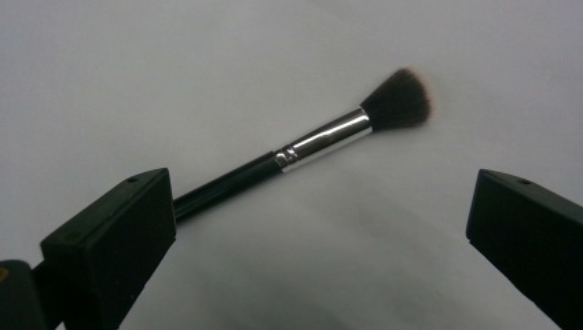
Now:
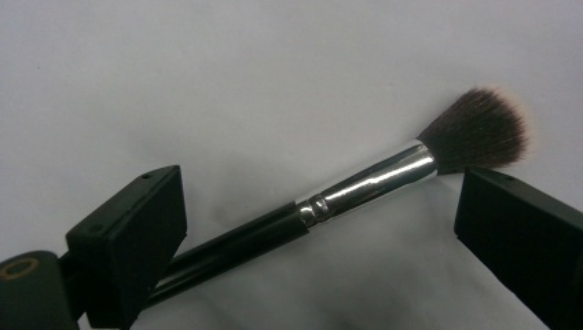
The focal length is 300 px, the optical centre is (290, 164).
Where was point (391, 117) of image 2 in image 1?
[343, 92]
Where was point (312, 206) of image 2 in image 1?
[284, 153]
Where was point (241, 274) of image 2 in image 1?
[234, 207]
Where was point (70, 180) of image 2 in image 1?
[112, 144]
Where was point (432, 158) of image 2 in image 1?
[368, 118]
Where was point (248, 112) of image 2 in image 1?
[240, 91]
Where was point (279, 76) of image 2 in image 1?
[263, 65]
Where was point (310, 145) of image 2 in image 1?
[284, 113]
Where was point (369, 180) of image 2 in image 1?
[324, 133]
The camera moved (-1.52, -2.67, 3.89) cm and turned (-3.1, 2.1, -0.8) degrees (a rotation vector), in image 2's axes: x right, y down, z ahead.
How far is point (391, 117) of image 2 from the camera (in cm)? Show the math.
Same point in image 1: (343, 92)
Lens distortion: small
Corrected for the turn = (343, 92) rotated by (3.1, -2.1, 0.8) degrees = (334, 76)
Shift in x = 334 - 391 = -57 px
Pixels from centre = 334 - 290 = 44 px
Depth = (focal length · move right - pixels from centre · move ahead) / shift = (300 · (-1.52) - 44 · 3.89) / (-57) = (-456 - 171.16) / (-57) = -627.16 / (-57) = 11.0 cm
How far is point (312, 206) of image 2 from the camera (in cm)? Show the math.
Same point in image 1: (284, 153)
Lens distortion: small
Corrected for the turn = (284, 153) rotated by (3.1, -2.1, 0.8) degrees = (273, 137)
Shift in y = 137 - 206 = -69 px
Pixels from centre = 137 - 164 = -27 px
Depth = (focal length · move down - pixels from centre · move ahead) / shift = (300 · (-2.67) - (-27) · 3.89) / (-69) = (-801 - (-105.03)) / (-69) = -695.97 / (-69) = 10.1 cm
